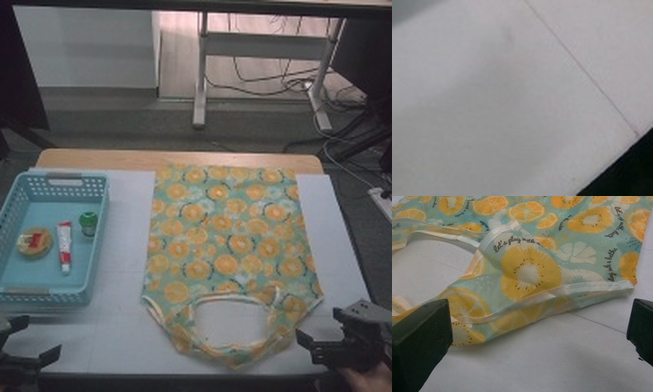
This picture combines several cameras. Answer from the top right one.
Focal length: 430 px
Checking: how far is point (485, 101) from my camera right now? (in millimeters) Roughly 156 millimeters
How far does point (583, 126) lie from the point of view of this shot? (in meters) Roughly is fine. Roughly 0.17 meters
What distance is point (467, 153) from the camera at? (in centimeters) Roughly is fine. Roughly 15 centimeters
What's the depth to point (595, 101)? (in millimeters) Roughly 175 millimeters
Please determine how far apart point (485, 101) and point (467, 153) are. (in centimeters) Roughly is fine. Roughly 2 centimeters
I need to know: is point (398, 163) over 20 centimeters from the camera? No
